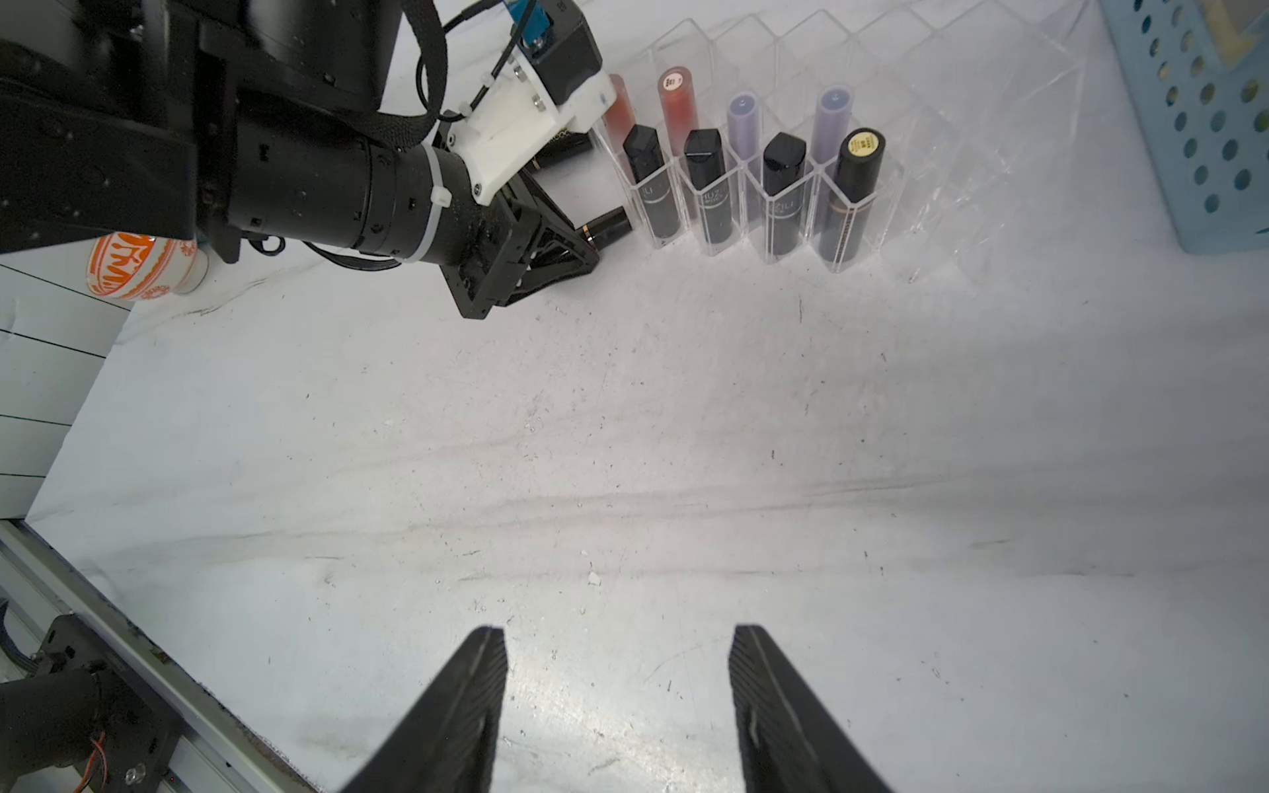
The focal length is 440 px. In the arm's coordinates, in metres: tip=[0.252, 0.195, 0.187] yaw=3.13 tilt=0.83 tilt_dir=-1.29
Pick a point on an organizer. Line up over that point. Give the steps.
Organizer: pixel (905, 73)
Spot straight below the gripper: (708, 594)
Error right in the picture: about 0.149 m
Error up in the picture: about 0.307 m
Picture right, in the arm's axes = (cos(yaw), sin(yaw)) = (cos(3.13), sin(3.13)) = (-1.000, 0.012)
Picture up, in the arm's axes = (-sin(yaw), cos(yaw)) = (-0.012, -1.000)
Move = error right * picture right + error up * picture up = 0.149 * (-1.000, 0.012) + 0.307 * (-0.012, -1.000) = (-0.153, -0.305) m
Goal = tip + move = (0.252, 0.195) + (-0.153, -0.305) = (0.099, -0.110) m
Length of the move = sqrt((-0.153)^2 + (-0.305)^2) = 0.341 m
Lined up before the move (within 0.02 m)? 0.341 >= 0.02, so no
